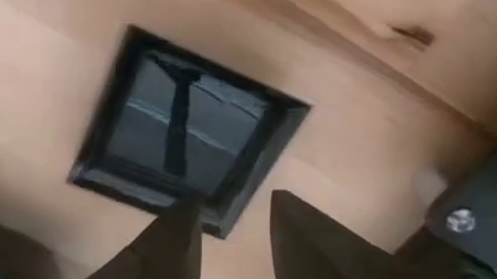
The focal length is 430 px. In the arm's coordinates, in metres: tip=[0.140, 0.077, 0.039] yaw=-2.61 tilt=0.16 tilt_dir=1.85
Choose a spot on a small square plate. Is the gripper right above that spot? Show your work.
Small square plate: at (189, 133)
Spot straight below the gripper: (234, 114)
Error right in the picture ≈ -0.015 m
Error up in the picture ≈ -0.008 m
Picture right, in the arm's axes = (cos(yaw), sin(yaw)) = (cos(-2.61), sin(-2.61)) = (-0.862, -0.507)
Picture up, in the arm's axes = (-sin(yaw), cos(yaw)) = (0.507, -0.862)
Move = error right × picture right + error up × picture up = -0.015 × (-0.862, -0.507) + (-0.008) × (0.507, -0.862) = (0.009, 0.015) m
Goal = tip + move = (0.140, 0.077) + (0.009, 0.015) = (0.149, 0.092) m
Length of the move = √(0.009² + 0.015²) = 0.017 m
Lined up (within 0.02 m)? 0.017 < 0.02, so yes
